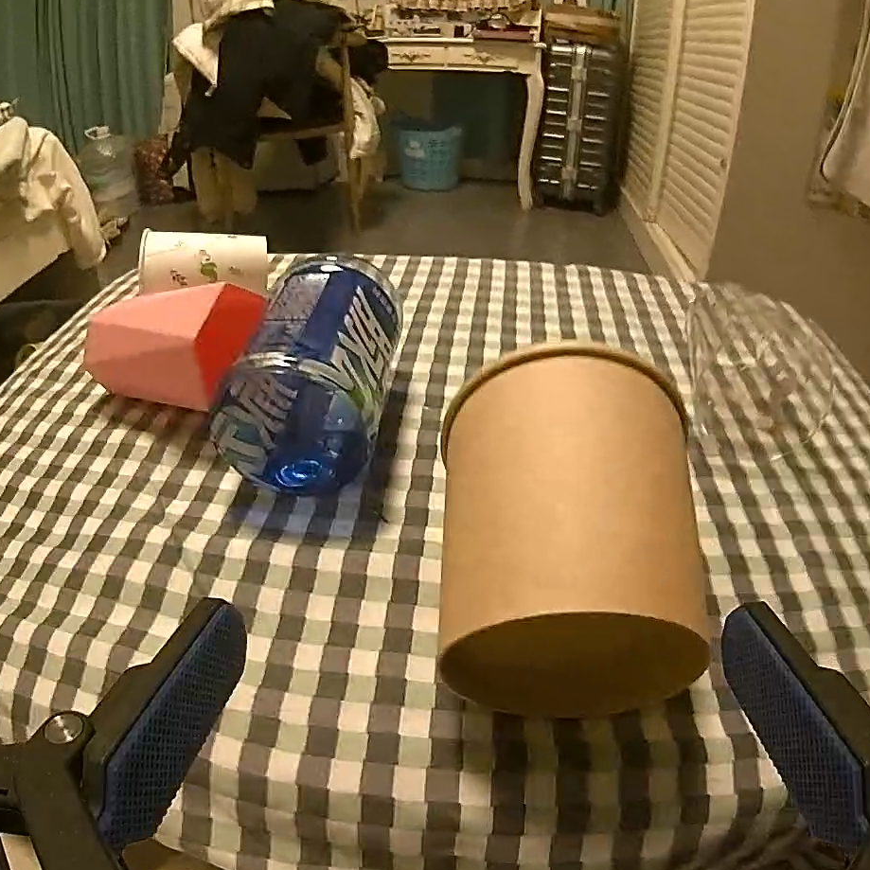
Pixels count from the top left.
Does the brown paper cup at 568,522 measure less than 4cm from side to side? no
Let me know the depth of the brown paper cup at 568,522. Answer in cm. 13.6cm
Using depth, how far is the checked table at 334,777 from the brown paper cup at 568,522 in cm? 10.1cm
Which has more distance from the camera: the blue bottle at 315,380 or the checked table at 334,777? the blue bottle
